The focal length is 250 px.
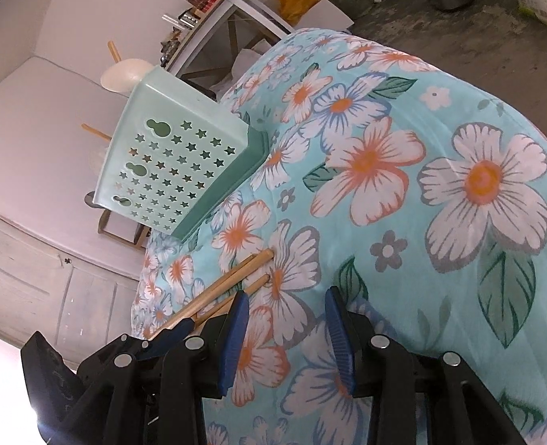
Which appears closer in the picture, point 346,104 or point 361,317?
point 361,317

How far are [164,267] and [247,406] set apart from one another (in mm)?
263

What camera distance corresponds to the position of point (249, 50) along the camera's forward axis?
130.0 cm

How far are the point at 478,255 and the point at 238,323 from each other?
0.325 feet

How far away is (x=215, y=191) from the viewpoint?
0.264 meters

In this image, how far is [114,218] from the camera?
1641 millimetres

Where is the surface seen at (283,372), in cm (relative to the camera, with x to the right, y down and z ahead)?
(0.4, 7.9, 11.4)

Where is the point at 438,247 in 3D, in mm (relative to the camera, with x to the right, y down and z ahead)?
(65, 9, 81)

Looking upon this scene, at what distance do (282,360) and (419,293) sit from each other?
0.259 feet

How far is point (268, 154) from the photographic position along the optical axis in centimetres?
22.5

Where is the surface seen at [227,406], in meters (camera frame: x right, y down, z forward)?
(-0.033, 0.123, 0.132)

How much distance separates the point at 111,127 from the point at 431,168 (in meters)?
2.634

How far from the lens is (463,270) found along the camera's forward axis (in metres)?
0.070

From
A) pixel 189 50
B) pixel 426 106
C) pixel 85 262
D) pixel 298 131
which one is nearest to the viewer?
pixel 426 106

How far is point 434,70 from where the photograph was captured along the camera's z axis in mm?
115

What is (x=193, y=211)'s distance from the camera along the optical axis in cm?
28.9

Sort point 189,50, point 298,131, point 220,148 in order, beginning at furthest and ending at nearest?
point 189,50, point 220,148, point 298,131

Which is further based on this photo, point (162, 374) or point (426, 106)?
point (426, 106)

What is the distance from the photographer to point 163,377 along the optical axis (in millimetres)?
60

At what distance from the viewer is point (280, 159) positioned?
7.83 inches

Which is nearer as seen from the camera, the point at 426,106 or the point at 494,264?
the point at 494,264

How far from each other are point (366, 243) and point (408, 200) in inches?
1.13

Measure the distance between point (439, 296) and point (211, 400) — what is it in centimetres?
16.9
